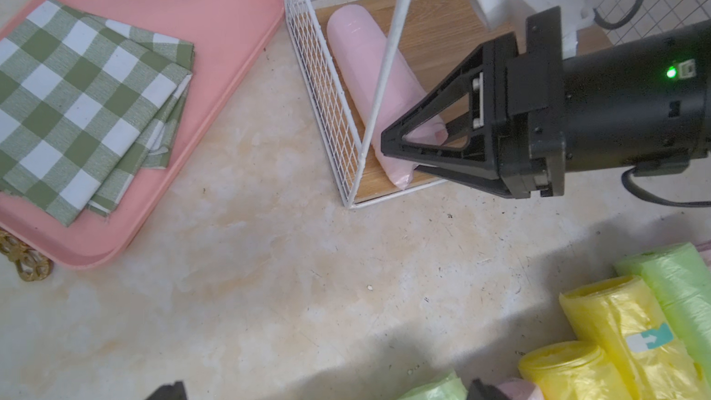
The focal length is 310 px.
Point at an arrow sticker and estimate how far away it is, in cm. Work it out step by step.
Position in the image: (649, 338)
Opposite edges: (628, 346), (671, 332)
Apparent span = √((671 - 628)² + (346 - 332)²) = 45 px
Physical span ≈ 2.9 cm
Depth = focal length · physical span / apparent span = 310 · 2.9 / 45 = 20.0 cm
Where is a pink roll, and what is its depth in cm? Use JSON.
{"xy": [358, 51], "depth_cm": 25.5}
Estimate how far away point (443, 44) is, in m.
0.295
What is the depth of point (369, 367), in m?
0.227
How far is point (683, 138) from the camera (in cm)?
12.8
